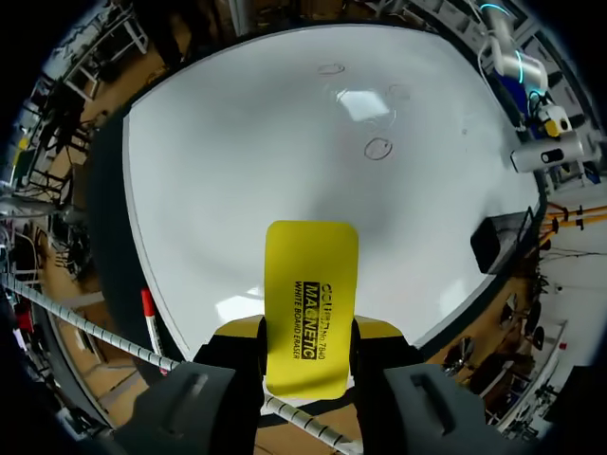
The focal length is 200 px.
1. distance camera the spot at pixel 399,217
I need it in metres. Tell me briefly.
Depth: 0.228 meters.
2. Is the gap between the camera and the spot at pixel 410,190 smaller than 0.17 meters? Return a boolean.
false
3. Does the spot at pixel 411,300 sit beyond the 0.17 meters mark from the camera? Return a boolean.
true
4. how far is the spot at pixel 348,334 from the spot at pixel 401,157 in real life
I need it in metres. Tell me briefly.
About 0.233 meters, straight-line.
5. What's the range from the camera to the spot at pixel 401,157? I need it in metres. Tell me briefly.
Approximately 0.233 meters.
